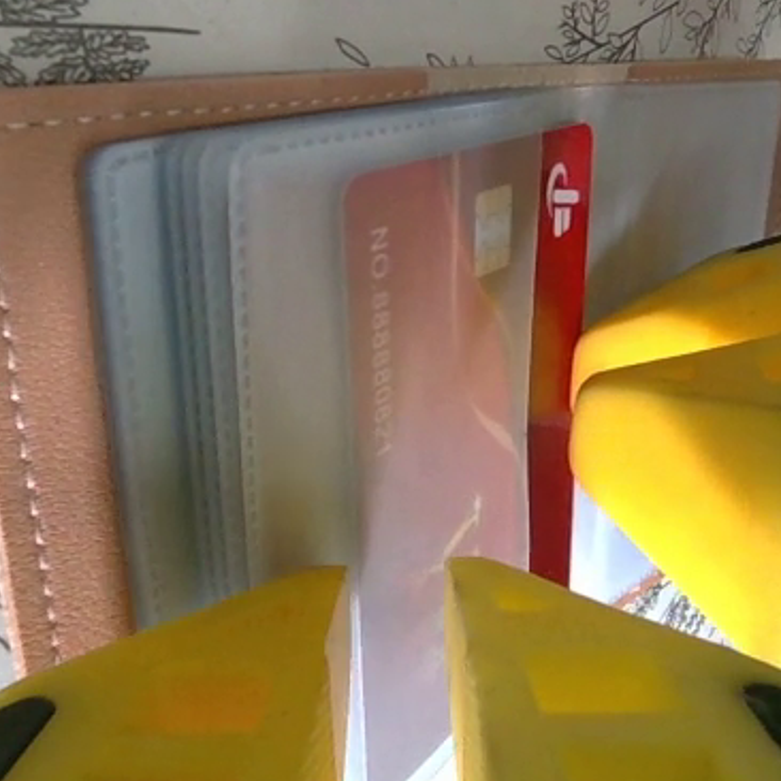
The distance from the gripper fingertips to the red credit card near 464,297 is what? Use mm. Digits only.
38

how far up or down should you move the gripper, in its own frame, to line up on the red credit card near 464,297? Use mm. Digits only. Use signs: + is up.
25

